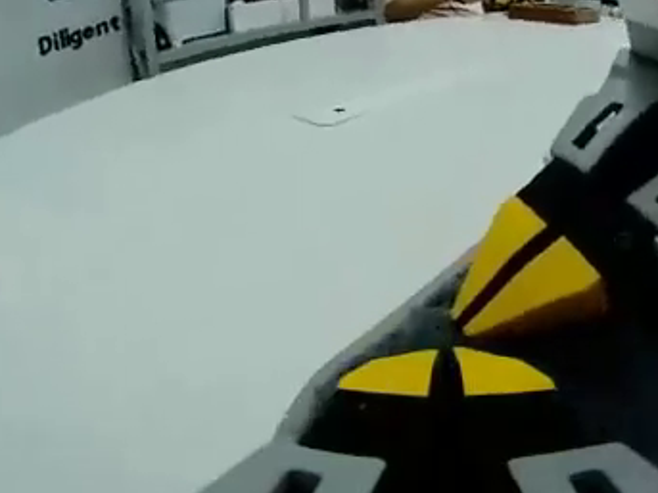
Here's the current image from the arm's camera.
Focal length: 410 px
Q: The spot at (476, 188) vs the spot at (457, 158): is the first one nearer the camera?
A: Yes
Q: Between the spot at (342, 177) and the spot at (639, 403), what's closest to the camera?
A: spot at (639, 403)
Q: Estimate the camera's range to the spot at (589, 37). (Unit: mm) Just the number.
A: 709
